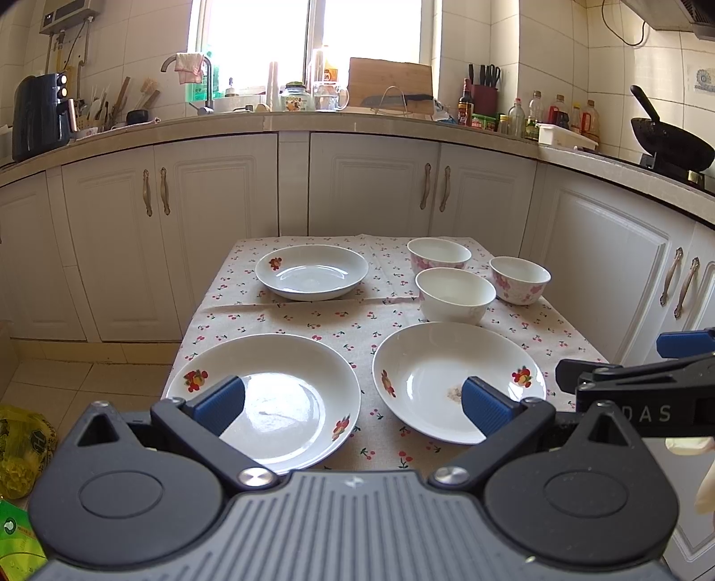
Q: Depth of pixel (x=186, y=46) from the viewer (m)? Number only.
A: 0.945
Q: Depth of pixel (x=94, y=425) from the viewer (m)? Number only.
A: 0.067
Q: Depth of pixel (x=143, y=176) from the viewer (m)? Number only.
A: 0.779
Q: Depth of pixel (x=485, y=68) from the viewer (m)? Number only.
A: 1.119
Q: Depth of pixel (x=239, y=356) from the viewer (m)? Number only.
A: 0.340
